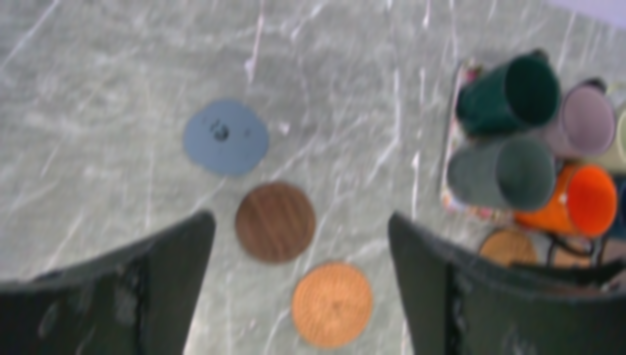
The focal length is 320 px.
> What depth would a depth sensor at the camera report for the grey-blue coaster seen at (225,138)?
35.2 cm
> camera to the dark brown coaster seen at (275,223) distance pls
35.8 cm
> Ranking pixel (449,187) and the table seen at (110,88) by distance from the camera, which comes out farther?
Pixel (449,187)
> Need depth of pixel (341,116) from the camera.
39.4 cm
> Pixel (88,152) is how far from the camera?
31.6 cm
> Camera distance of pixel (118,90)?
32.6 cm
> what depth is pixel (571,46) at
51.3 cm
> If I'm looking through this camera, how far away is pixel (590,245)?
49.3 cm
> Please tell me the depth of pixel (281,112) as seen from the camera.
37.3 cm
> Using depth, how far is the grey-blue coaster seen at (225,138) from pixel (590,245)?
57.0 cm
